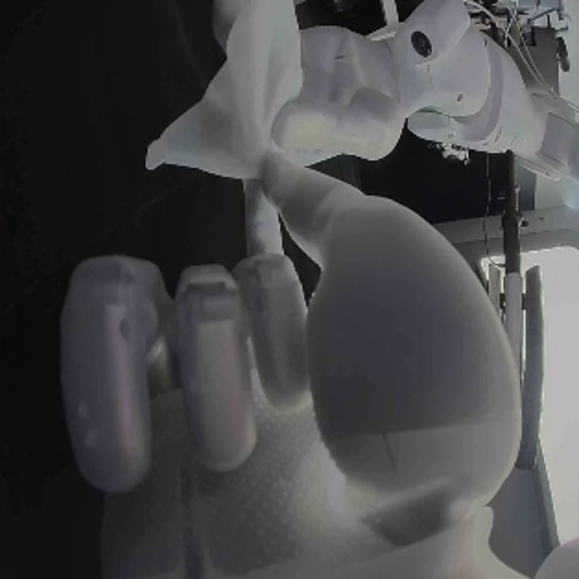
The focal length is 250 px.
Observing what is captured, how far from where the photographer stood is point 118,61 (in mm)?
411

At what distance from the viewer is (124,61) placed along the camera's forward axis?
0.42 metres

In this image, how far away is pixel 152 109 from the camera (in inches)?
20.45

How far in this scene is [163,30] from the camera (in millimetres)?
493

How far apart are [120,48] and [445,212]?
306.1 centimetres

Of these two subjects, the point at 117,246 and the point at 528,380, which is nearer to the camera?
the point at 528,380

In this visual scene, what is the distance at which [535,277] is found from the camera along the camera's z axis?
0.39 meters

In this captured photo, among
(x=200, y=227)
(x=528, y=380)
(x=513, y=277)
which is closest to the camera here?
(x=528, y=380)

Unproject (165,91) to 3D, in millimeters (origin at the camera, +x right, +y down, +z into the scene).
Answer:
(-353, -414, 543)

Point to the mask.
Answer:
(246, 50)

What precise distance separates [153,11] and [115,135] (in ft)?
1.06

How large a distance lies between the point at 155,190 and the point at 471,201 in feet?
9.68

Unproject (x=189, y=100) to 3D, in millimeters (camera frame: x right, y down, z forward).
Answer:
(-311, -435, 619)

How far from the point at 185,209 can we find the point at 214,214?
123 mm

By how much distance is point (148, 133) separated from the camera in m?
0.52

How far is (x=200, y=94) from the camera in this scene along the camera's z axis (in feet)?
2.15

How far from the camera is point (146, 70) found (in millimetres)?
481

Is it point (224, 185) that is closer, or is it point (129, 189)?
point (129, 189)
